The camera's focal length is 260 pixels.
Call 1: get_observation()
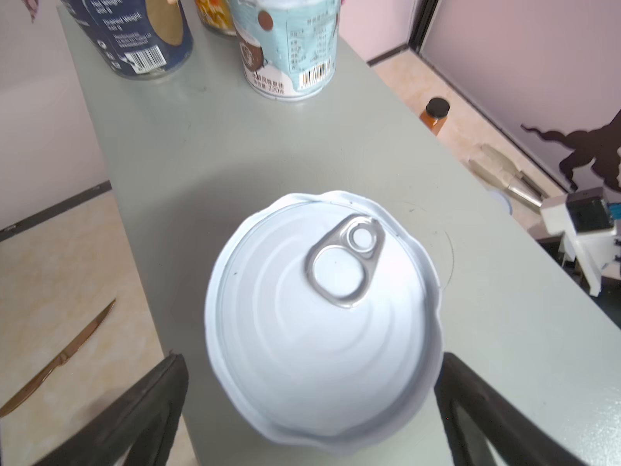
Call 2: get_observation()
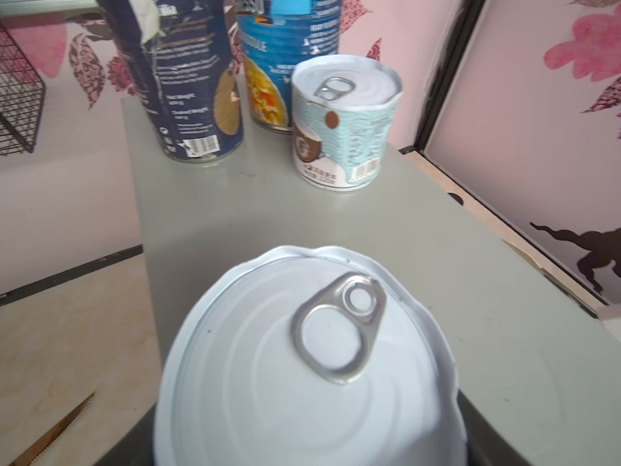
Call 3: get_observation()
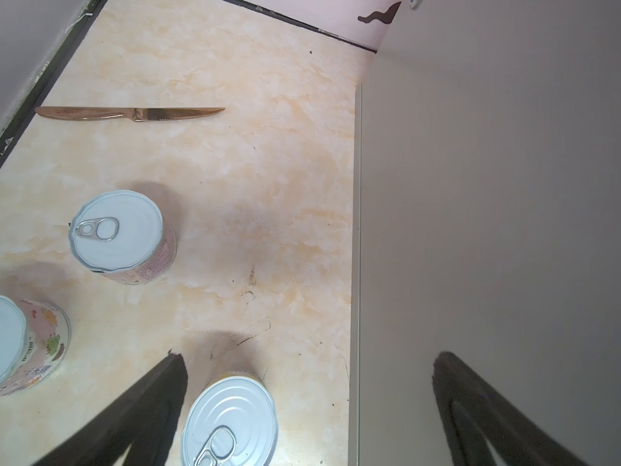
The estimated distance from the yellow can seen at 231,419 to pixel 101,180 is 283 mm.
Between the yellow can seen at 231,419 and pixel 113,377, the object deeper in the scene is pixel 113,377.
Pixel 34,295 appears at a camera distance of 253 mm.
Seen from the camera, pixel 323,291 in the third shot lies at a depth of 329 mm.
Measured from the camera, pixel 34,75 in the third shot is 364 mm away.
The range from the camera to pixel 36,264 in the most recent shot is 261 mm.
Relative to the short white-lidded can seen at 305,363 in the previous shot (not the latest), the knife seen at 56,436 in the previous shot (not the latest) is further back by 312 mm.
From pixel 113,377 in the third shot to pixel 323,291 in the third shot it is 226 mm.
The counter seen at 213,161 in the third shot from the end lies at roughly 176 mm from the camera.
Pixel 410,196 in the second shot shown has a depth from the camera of 197 mm.
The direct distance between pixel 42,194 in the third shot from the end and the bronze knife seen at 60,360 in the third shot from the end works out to 321 mm.
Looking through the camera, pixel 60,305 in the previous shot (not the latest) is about 491 mm away.
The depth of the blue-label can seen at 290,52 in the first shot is 164 mm.
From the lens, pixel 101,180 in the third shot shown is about 301 mm away.
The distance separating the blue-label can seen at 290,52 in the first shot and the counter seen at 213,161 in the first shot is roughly 84 mm.
